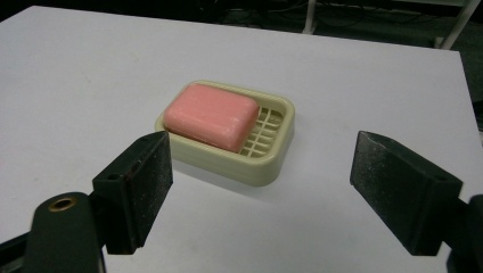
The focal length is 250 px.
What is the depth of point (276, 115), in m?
0.25
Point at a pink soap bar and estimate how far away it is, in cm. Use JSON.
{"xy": [210, 115], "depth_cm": 21.8}
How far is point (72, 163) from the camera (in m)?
0.25
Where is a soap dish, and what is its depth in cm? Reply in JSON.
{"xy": [252, 166], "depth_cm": 20.0}
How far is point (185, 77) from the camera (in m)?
0.33
